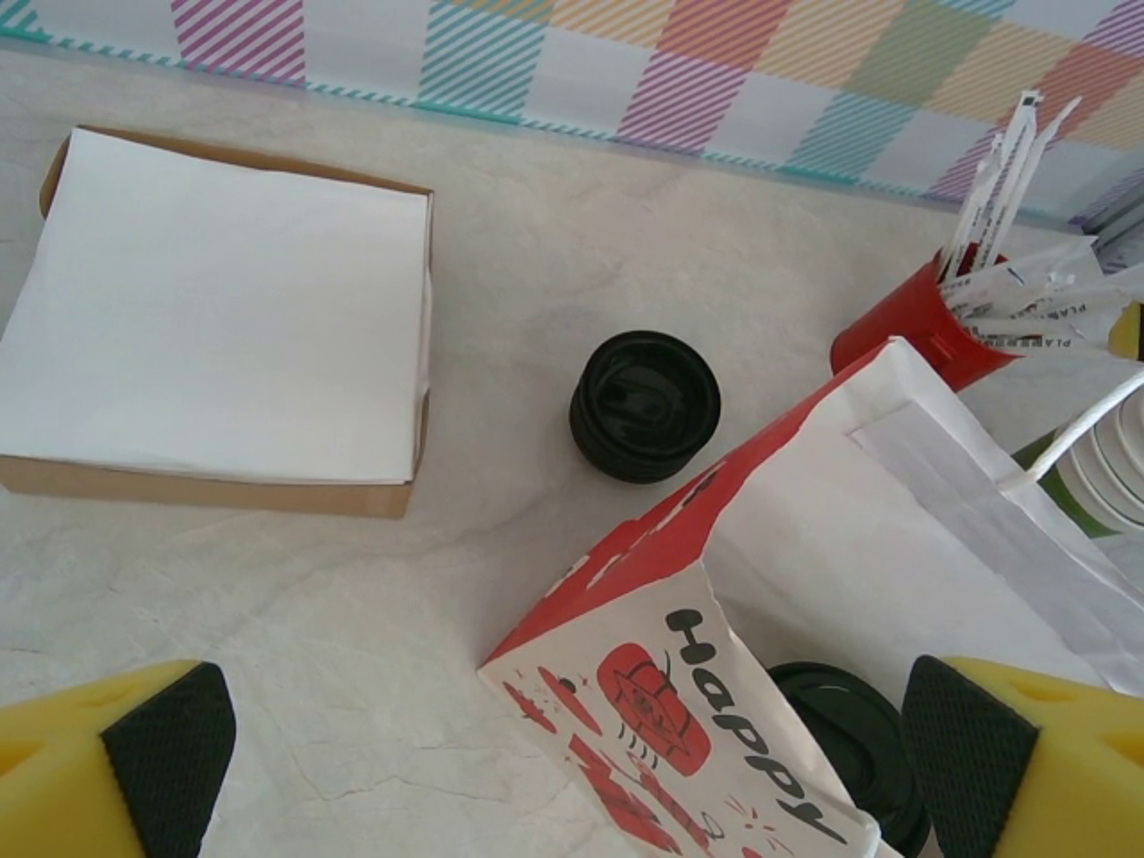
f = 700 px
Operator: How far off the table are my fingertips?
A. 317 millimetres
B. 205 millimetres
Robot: A. 317 millimetres
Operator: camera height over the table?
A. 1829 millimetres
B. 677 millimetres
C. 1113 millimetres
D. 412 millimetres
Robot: D. 412 millimetres
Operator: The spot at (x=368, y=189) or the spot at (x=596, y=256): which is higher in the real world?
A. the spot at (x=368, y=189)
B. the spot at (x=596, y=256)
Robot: A. the spot at (x=368, y=189)
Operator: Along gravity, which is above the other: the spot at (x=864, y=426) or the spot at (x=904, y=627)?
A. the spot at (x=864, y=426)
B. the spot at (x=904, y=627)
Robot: A. the spot at (x=864, y=426)
